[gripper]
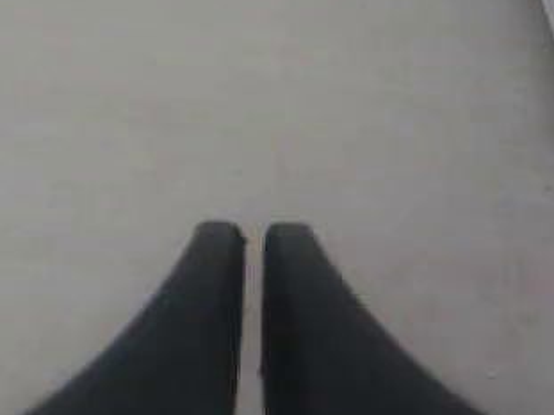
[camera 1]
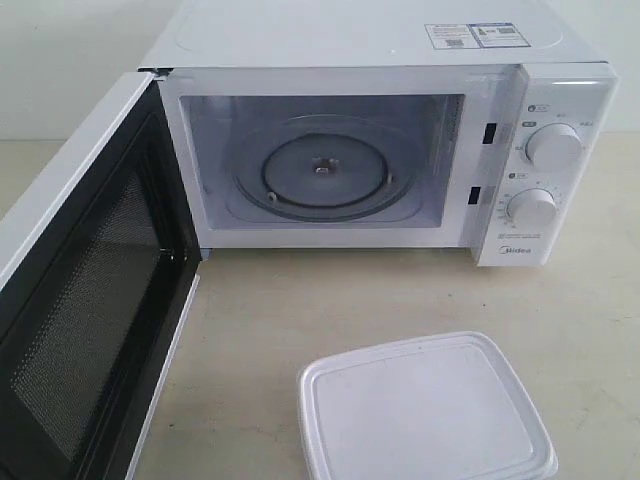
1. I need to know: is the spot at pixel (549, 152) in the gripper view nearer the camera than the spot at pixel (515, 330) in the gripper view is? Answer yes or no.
No.
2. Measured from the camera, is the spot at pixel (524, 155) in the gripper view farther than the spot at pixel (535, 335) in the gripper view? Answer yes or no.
Yes.
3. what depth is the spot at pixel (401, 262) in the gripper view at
14.7 in.
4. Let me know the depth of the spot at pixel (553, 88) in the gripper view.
18.9 in.
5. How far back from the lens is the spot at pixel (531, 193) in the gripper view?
16.2 in.
